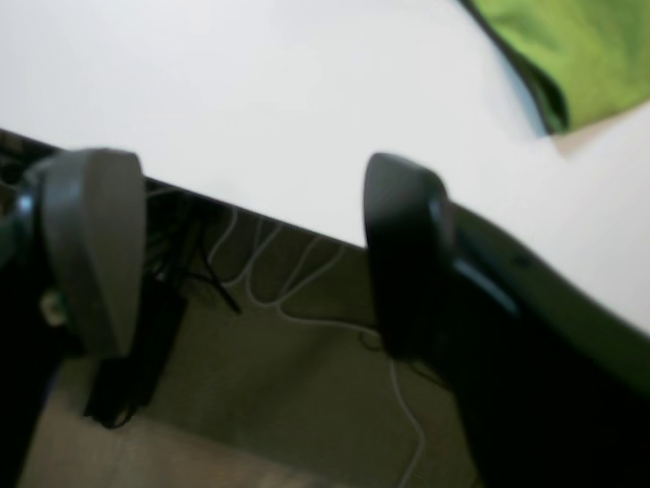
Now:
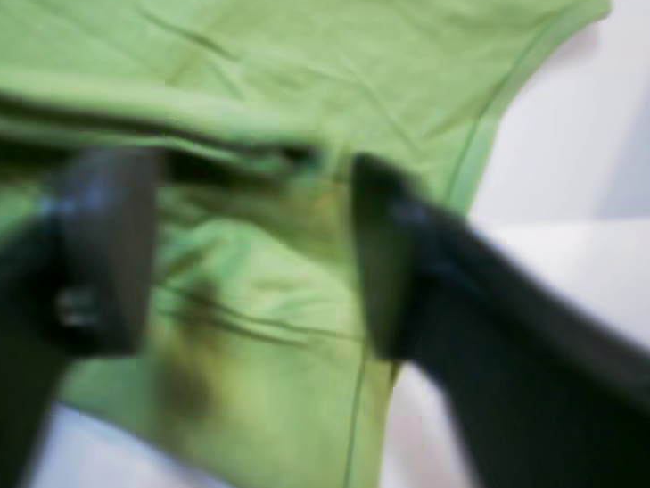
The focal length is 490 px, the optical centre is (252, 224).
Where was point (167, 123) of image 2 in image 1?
out of view
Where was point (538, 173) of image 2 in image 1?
out of view
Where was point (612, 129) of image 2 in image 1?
out of view
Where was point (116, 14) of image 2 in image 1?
out of view
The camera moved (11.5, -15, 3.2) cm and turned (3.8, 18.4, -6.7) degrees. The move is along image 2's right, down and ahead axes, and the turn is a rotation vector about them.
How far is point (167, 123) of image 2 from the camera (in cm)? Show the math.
In image 1: out of view, so can't triangulate
Estimated depth ≈ 14.6 cm
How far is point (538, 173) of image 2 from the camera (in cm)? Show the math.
In image 1: out of view, so can't triangulate
Estimated depth ≈ 20.9 cm
